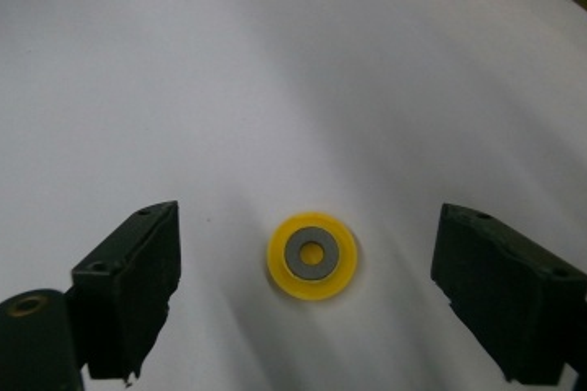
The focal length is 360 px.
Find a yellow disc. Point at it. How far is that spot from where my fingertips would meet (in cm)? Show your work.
Where the fingertips would meet: at (299, 216), depth: about 11.2 cm
Yellow disc: at (308, 289), depth: about 11.6 cm
Forward = object depth - fingertip depth = 11.6 - 11.2 = 0.4 cm
Right of the fingertips: about 0.3 cm
Down from the fingertips: about 2.4 cm
Distance = sqrt(forward^2 + right^2 + down^2) = sqrt(0.4^2 + 0.3^2 + 2.4^2) = 2.5 cm
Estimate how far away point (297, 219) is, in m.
0.125
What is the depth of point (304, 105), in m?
0.146
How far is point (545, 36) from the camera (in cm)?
14.3
